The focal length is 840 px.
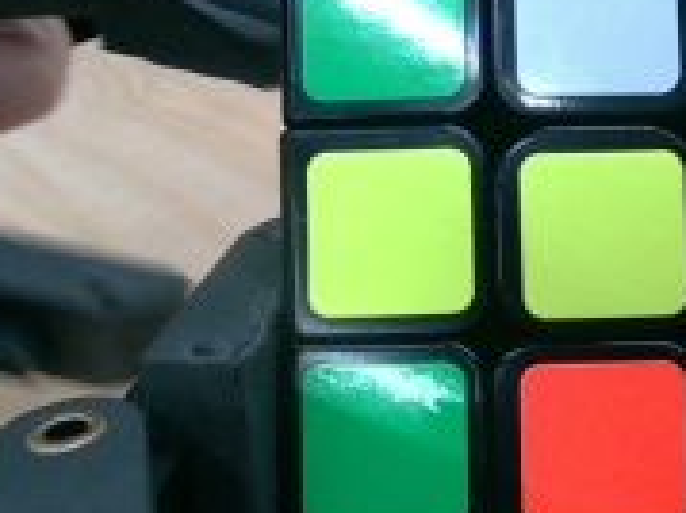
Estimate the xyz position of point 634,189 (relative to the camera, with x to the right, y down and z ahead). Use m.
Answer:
(0.029, -0.007, 0.079)

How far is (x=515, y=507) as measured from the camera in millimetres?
83

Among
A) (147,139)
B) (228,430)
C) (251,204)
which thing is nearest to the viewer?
(228,430)

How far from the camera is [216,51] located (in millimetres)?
179

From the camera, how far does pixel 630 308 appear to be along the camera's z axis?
81 millimetres

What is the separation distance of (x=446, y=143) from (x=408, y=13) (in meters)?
0.014

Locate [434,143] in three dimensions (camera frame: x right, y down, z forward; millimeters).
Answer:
(9, -11, 83)

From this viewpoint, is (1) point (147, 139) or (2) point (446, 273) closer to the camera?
(2) point (446, 273)

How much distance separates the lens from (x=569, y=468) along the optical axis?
0.269ft

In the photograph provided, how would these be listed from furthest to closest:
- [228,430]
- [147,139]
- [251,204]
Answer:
[147,139]
[251,204]
[228,430]

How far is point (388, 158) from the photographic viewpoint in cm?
8.4

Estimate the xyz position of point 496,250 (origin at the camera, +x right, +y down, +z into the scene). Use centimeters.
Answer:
(1.5, -0.1, 8.2)

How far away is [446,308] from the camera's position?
8.4 cm

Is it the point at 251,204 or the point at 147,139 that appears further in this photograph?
the point at 147,139

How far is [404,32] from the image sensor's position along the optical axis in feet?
0.275

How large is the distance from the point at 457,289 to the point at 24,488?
40 millimetres

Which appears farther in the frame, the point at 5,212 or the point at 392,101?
the point at 5,212

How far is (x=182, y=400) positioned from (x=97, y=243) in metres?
0.294

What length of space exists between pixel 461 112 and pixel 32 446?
4.7 centimetres

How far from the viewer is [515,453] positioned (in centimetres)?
8.3

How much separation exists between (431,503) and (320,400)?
1.5 cm

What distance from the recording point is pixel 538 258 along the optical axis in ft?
0.267

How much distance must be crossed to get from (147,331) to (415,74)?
6.1 centimetres
